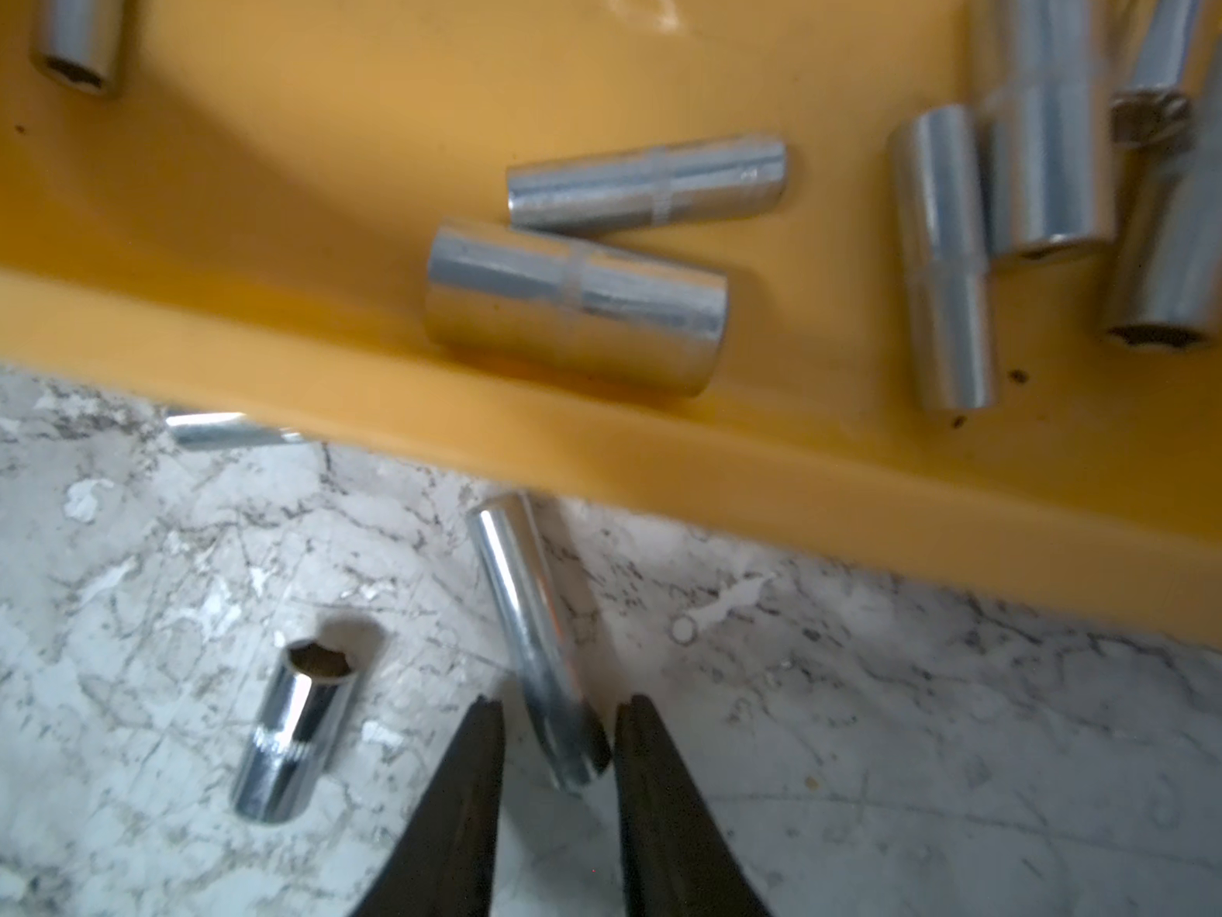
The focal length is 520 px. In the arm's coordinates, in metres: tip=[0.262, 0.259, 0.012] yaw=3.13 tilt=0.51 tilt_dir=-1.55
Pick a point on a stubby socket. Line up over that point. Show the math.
Stubby socket: at (298, 728)
Where the gripper would land: (565, 737)
Offset right in the picture ≈ -0.047 m
Offset up in the picture ≈ 0.002 m
Picture right, in the arm's axes = (cos(yaw), sin(yaw)) = (cos(3.13), sin(3.13)) = (-1.000, 0.012)
Picture up, in the arm's axes = (-sin(yaw), cos(yaw)) = (-0.012, -1.000)
Move = offset right · picture right + offset up · picture up = -0.047 · (-1.000, 0.012) + 0.002 · (-0.012, -1.000) = (0.047, -0.003) m
New position = tip + move = (0.262, 0.259) + (0.047, -0.003) = (0.309, 0.256) m
Length of the move = √(0.047² + (-0.003)²) = 0.047 m
Lined up before the move (within 0.02 m)? 0.047 ≥ 0.02, so no
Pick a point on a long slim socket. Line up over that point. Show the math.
Long slim socket: at (534, 631)
Where the gripper would land: (565, 737)
Offset right in the picture ≈ -0.006 m
Offset up in the picture ≈ 0.018 m
Picture right, in the arm's axes = (cos(yaw), sin(yaw)) = (cos(3.13), sin(3.13)) = (-1.000, 0.012)
Picture up, in the arm's axes = (-sin(yaw), cos(yaw)) = (-0.012, -1.000)
Move = offset right · picture right + offset up · picture up = -0.006 · (-1.000, 0.012) + 0.018 · (-0.012, -1.000) = (0.006, -0.018) m
New position = tip + move = (0.262, 0.259) + (0.006, -0.018) = (0.268, 0.241) m
Length of the move = √(0.006² + (-0.018)²) = 0.019 m
Lined up before the move (within 0.02 m)? 0.019 < 0.02, so yes
